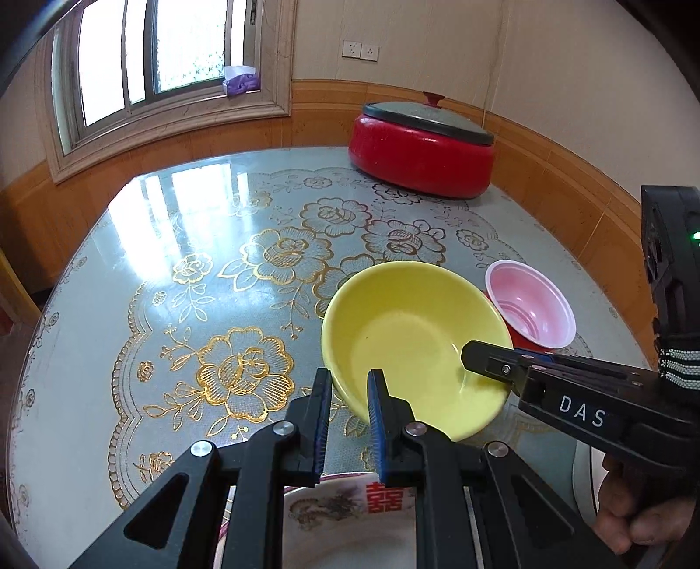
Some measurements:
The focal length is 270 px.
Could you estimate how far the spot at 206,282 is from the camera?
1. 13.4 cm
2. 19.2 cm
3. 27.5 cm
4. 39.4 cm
3.
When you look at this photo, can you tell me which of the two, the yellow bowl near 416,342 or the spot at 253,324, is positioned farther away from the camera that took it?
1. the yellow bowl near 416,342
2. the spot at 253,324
2.
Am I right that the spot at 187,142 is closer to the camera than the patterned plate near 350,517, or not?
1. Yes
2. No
2.
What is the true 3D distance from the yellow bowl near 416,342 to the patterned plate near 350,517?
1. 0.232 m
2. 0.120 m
2.
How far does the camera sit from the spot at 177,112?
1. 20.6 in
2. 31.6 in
2.
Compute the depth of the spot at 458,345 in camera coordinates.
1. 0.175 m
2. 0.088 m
1.
